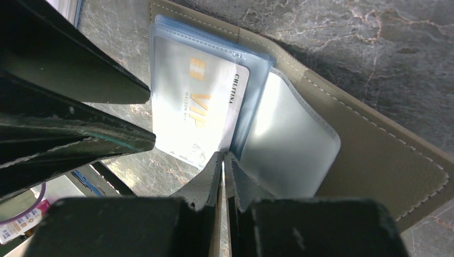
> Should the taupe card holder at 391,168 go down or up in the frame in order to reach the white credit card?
up
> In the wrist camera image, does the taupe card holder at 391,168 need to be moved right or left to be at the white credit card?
left
